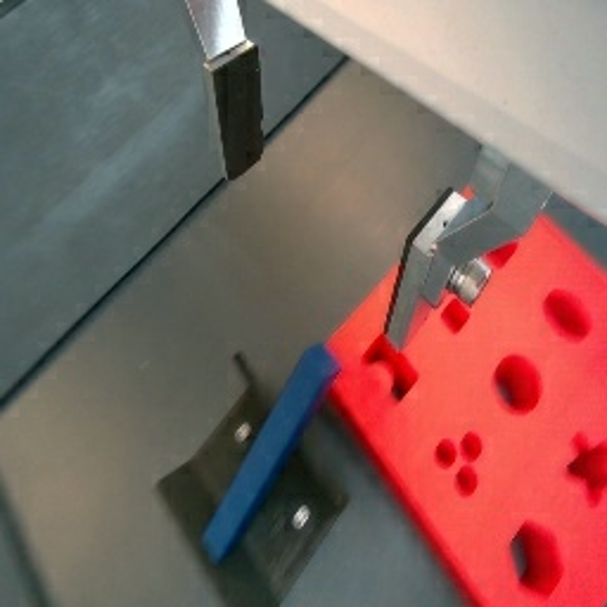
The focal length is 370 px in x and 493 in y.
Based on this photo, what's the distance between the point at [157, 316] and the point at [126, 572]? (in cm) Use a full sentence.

The segment joining the point at [157, 316] and the point at [126, 572] has a length of 18.1 centimetres.

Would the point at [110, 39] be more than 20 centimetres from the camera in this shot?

Yes

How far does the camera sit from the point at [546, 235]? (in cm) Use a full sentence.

In camera coordinates, the point at [546, 235] has a depth of 33.9 centimetres.

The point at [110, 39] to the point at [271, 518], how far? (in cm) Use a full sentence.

The direct distance between the point at [110, 39] and the point at [271, 518] works out to 38.4 centimetres.

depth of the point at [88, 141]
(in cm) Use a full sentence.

Looking through the camera, the point at [88, 141] is about 37.3 centimetres away.

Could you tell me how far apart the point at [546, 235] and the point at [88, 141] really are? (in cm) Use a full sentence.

The vector from the point at [546, 235] to the point at [88, 141] has a length of 45.0 centimetres.

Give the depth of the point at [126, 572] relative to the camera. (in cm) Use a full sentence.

The depth at the point at [126, 572] is 31.7 centimetres.

